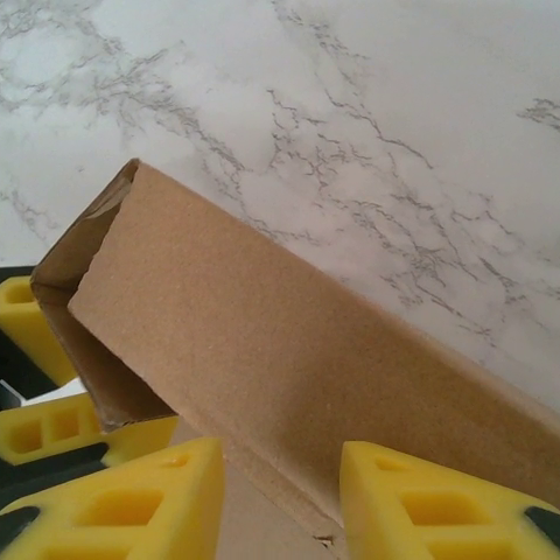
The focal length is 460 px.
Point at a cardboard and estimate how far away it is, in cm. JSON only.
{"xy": [202, 314], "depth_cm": 11.3}
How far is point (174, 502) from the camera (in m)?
0.065
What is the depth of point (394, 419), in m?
0.093
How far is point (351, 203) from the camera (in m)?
0.266
